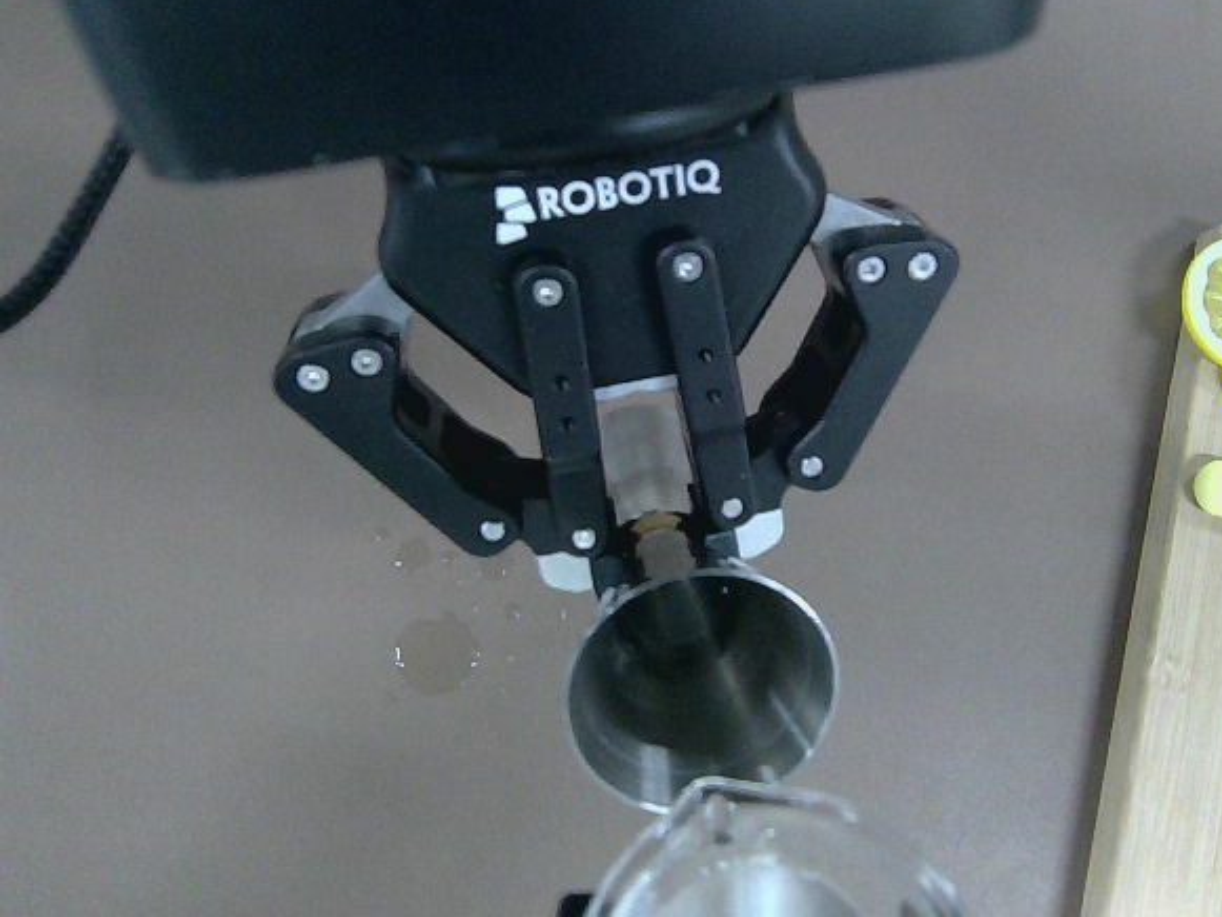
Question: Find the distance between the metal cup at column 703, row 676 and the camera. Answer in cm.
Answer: 22.2

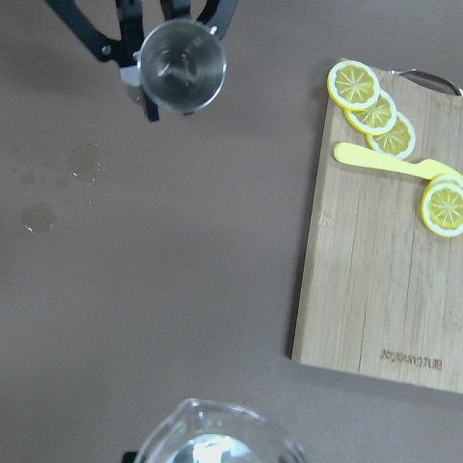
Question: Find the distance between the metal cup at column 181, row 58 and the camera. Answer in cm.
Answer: 26.0

